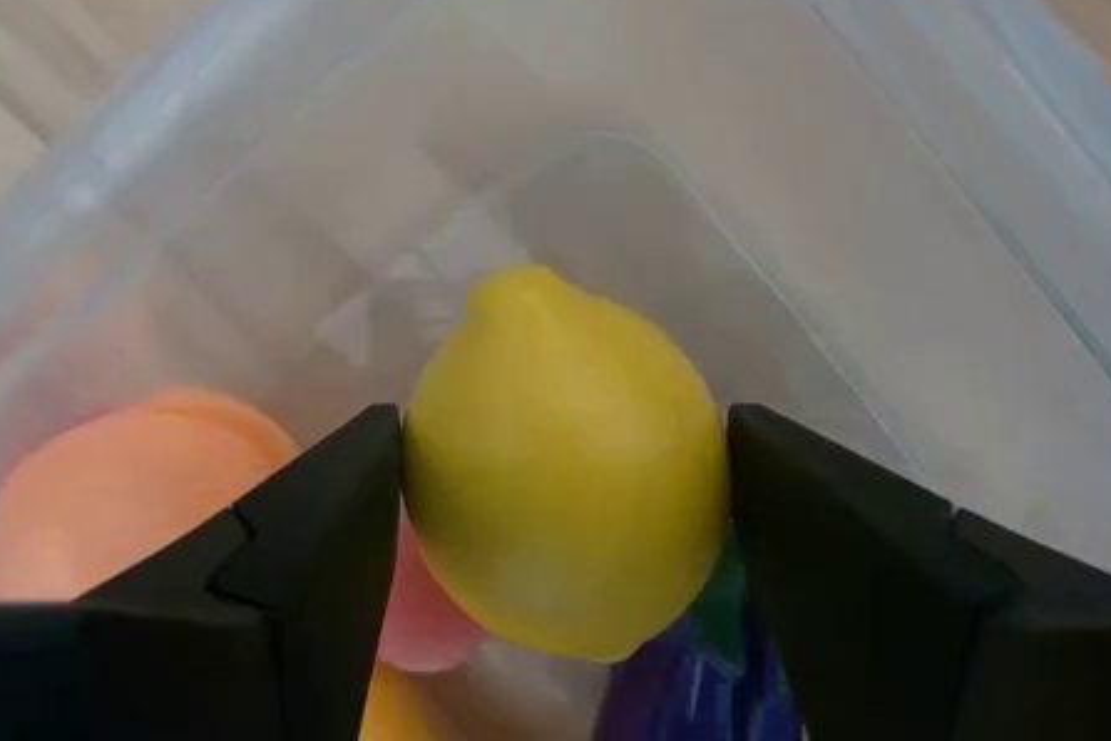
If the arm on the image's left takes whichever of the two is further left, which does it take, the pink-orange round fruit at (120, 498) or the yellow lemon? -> the pink-orange round fruit
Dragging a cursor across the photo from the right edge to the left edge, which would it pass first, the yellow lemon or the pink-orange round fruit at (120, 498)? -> the yellow lemon
